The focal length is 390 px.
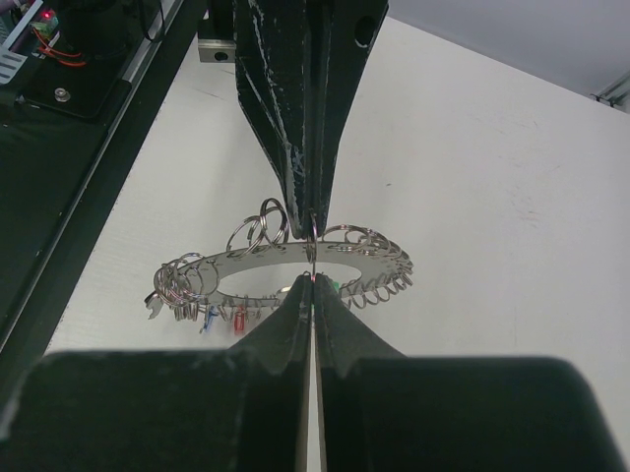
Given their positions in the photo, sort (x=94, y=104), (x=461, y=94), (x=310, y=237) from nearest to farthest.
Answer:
(x=310, y=237)
(x=94, y=104)
(x=461, y=94)

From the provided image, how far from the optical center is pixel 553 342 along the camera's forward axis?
0.434 meters

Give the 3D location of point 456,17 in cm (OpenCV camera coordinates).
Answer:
(23.1, -37.1, 62.9)

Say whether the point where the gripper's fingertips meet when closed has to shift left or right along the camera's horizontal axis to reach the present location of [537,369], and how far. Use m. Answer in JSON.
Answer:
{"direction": "right", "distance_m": 0.020}

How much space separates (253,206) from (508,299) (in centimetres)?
30.6

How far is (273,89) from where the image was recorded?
0.133m

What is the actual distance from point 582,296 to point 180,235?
1.556 feet

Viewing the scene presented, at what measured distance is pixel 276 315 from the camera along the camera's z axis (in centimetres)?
10.4

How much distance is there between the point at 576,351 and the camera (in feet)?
1.439

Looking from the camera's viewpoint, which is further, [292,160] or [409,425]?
[292,160]

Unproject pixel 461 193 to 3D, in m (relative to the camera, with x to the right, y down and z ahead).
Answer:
(0.181, -0.060, 0.477)

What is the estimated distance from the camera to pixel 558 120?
58.3cm

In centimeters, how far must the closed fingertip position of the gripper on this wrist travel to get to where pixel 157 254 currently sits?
25.0

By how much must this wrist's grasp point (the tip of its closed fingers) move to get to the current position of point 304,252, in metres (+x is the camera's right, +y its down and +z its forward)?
(-0.004, -0.013, 0.015)

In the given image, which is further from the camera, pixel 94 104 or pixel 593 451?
pixel 94 104

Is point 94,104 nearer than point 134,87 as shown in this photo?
Yes

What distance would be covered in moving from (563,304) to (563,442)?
515mm

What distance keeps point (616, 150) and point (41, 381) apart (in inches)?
30.05

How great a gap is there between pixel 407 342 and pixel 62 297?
12.52 inches

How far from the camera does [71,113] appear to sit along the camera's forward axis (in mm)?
373

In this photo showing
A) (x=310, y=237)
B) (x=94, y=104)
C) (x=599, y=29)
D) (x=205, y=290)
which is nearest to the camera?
(x=310, y=237)

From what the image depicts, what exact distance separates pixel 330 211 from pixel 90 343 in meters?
0.255

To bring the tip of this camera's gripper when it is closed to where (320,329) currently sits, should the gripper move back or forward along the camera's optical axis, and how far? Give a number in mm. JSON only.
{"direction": "back", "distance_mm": 56}

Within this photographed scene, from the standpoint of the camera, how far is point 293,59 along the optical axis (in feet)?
0.407

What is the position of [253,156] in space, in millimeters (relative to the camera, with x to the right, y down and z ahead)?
(-68, -92, 417)

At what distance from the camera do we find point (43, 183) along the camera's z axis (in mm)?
346

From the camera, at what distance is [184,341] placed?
0.333 m
